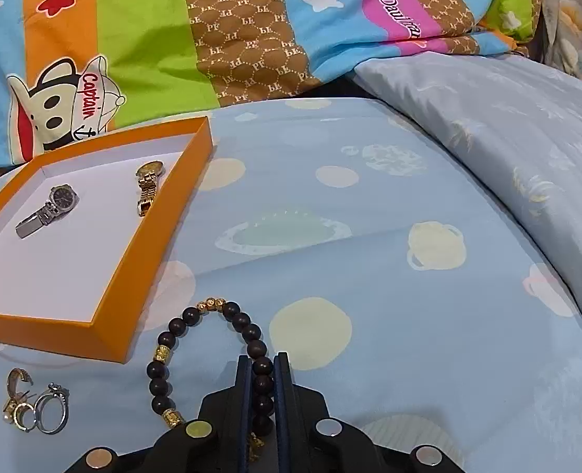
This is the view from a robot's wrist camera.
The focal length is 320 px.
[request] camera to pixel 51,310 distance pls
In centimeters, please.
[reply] 14.6 centimeters.
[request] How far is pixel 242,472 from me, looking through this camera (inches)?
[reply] 2.3 inches.
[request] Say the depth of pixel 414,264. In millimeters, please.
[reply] 158 millimeters.
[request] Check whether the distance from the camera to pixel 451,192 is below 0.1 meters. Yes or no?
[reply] No.
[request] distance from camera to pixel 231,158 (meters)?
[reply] 0.252 meters.
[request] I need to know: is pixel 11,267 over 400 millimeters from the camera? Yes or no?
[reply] No.
